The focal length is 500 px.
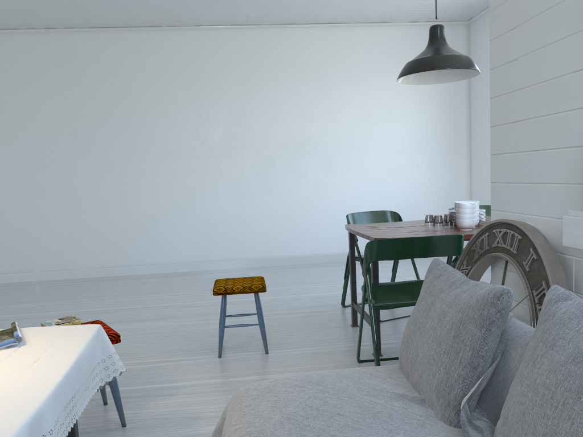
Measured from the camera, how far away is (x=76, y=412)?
1962mm

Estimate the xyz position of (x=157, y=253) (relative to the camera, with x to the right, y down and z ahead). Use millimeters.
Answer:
(-2055, 398, 7770)

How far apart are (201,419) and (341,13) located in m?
6.09

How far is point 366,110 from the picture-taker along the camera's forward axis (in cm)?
788

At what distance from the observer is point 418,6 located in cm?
707

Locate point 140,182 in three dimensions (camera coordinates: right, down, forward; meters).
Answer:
(-2.28, -0.69, 7.64)

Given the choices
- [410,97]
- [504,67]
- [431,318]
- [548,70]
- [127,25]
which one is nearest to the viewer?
[431,318]

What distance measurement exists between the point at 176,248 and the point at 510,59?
6.14m

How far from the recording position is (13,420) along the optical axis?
149 cm

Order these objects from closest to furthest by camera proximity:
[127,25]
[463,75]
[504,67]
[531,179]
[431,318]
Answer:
[431,318]
[531,179]
[504,67]
[463,75]
[127,25]

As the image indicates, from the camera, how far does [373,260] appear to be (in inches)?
125

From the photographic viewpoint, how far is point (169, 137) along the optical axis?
25.0ft

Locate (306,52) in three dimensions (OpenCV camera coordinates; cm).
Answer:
(22, -268, 770)

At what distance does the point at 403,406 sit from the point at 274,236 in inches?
242

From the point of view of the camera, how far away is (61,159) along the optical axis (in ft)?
24.6

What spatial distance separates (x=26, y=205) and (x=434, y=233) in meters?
6.25

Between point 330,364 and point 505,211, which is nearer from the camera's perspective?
point 505,211

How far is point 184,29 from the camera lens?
7.49 meters

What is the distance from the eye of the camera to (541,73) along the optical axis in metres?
2.22

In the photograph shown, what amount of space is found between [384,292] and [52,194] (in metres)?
5.92

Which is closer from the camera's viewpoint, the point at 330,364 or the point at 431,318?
the point at 431,318

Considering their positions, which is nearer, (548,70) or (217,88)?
(548,70)

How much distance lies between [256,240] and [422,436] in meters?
6.36
